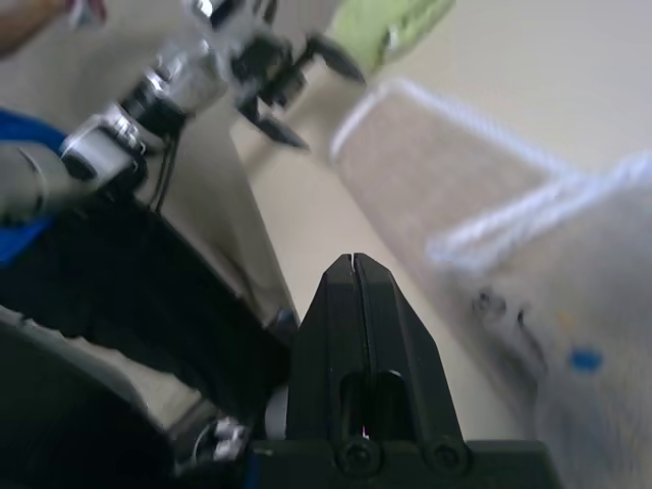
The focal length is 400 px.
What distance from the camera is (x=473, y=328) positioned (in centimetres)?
22.5

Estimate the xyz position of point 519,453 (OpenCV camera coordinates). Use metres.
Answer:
(0.030, 0.032, 0.061)

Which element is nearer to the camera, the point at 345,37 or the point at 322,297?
the point at 322,297

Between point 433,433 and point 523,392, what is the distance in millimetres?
151

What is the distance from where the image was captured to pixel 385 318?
0.094m

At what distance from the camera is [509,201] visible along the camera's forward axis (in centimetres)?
24.8

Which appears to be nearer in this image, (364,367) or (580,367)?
(364,367)

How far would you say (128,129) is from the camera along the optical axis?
0.378 meters

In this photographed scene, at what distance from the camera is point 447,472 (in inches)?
2.31

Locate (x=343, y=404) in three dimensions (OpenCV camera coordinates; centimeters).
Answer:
(0.4, 3.1, 7.7)

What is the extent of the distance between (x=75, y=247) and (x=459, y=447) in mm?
674

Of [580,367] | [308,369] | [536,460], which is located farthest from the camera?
[580,367]

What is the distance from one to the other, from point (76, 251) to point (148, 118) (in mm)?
340

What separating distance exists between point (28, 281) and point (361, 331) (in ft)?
2.112

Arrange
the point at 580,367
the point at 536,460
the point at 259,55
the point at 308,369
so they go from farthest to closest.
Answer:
the point at 259,55, the point at 580,367, the point at 308,369, the point at 536,460

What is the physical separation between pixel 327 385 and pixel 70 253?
64.5 centimetres

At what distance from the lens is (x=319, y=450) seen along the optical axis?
6.2 cm

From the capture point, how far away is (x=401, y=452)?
6.1 cm

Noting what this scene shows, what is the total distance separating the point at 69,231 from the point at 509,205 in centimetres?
61.3

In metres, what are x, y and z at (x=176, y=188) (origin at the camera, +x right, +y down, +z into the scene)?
(-0.444, -0.171, 1.233)

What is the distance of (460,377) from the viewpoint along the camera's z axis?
0.713 ft

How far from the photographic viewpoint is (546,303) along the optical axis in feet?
0.670

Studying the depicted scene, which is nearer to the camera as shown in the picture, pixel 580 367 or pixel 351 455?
pixel 351 455
